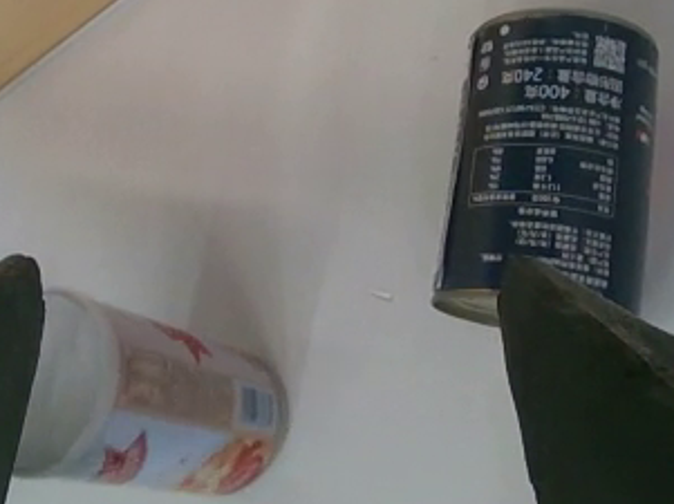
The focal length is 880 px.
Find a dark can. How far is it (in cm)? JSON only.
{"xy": [558, 95], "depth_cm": 30.6}
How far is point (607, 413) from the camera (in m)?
0.10
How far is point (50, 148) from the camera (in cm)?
50.9
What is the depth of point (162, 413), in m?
0.31
